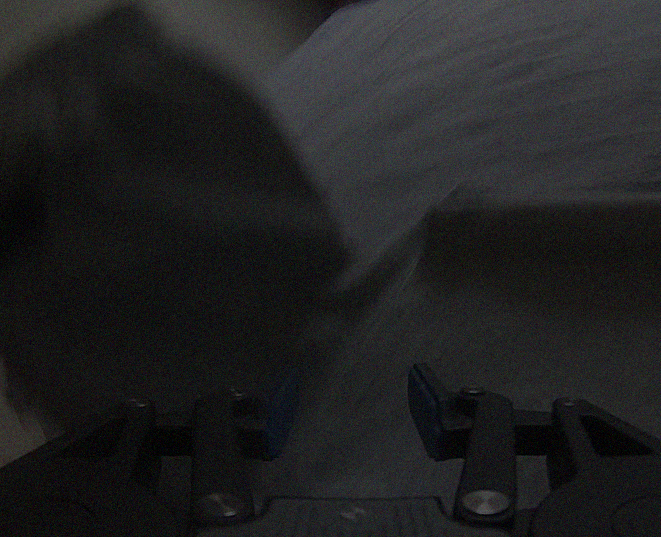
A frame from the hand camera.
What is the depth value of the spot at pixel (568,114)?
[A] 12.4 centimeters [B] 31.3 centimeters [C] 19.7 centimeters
B
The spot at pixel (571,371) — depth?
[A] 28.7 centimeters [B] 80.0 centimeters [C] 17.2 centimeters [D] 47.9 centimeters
C
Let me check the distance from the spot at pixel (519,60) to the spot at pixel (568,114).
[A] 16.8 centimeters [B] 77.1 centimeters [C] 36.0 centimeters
A
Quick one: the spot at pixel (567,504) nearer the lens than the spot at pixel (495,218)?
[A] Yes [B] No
A
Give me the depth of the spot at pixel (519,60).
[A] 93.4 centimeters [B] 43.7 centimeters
B
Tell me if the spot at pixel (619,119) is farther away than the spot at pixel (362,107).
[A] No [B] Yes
A
